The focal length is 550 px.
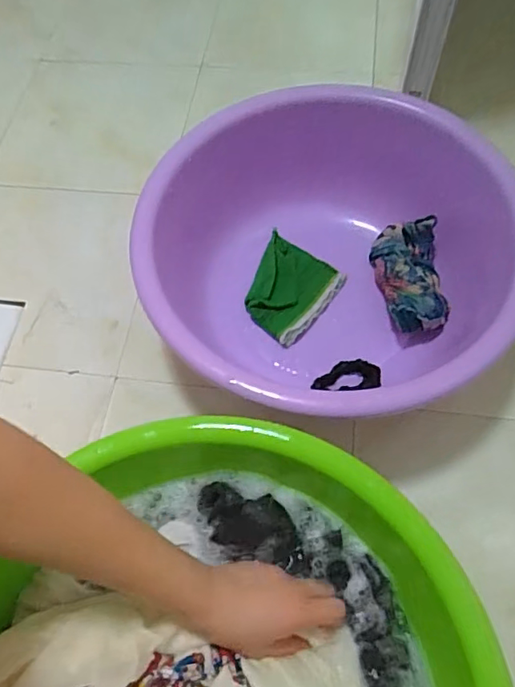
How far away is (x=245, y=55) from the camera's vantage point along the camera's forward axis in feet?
3.216

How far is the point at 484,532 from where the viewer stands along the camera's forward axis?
1.948ft

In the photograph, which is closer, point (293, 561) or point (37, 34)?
point (293, 561)

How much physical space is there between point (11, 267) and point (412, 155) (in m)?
0.563

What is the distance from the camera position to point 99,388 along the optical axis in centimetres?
69.0

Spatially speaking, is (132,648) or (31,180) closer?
(132,648)

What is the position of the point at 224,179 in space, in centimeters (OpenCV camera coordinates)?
(-4.3, -21.3, 70.8)

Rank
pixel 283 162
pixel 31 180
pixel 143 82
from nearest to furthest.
pixel 283 162 < pixel 31 180 < pixel 143 82

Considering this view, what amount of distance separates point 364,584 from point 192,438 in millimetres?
202

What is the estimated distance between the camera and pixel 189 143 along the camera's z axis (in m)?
0.650

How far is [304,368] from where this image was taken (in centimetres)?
68.3

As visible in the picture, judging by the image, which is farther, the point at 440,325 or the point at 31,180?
the point at 31,180

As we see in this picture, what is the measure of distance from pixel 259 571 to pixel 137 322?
0.327 meters

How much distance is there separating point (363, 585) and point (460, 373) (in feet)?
0.688

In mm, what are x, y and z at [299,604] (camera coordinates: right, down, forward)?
(36, 220, 463)

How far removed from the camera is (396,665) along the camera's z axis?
1.524ft

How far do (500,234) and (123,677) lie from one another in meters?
0.543

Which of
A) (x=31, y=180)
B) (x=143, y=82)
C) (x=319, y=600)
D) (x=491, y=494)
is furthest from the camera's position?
(x=143, y=82)

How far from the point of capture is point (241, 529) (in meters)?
0.504

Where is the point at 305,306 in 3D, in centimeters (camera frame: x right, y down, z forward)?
(6.1, -4.7, 69.5)

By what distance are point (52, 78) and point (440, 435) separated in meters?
0.908

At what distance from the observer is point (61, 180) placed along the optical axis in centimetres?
84.3

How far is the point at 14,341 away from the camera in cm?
73.1
